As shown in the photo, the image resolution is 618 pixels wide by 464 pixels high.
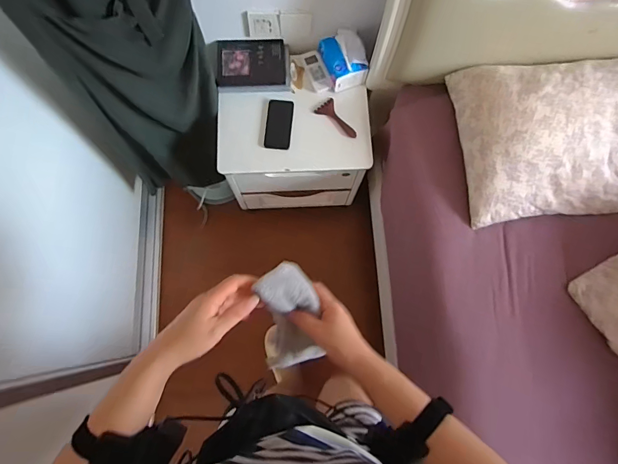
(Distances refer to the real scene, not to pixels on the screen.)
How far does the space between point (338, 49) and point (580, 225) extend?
79.9 centimetres

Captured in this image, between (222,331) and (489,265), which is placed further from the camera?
(489,265)

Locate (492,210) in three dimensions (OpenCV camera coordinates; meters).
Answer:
(0.455, -0.054, 0.923)

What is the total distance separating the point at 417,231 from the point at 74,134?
98.0cm

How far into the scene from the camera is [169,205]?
1494mm

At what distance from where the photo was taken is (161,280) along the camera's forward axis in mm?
1524

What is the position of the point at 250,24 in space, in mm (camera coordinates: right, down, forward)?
(-163, -581, 1045)

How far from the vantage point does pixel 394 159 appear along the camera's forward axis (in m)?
1.058

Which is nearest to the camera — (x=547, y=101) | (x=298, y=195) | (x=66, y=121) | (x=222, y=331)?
(x=222, y=331)

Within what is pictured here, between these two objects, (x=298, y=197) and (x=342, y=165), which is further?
(x=298, y=197)

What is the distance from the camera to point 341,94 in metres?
1.098

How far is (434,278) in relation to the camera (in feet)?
3.230

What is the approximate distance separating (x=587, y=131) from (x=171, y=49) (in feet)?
3.266

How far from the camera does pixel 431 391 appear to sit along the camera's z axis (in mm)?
996

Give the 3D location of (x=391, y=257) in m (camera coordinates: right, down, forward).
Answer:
(0.249, 0.076, 1.127)

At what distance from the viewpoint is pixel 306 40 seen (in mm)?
1086

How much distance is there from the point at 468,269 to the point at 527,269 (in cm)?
14.9

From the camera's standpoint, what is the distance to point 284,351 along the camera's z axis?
0.509 meters

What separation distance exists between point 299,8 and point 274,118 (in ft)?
0.980

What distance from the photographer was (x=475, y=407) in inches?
35.00

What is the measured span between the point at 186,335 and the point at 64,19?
0.625 m

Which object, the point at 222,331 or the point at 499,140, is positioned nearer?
the point at 222,331

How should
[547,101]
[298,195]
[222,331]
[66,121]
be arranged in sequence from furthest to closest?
[298,195] > [66,121] > [547,101] > [222,331]
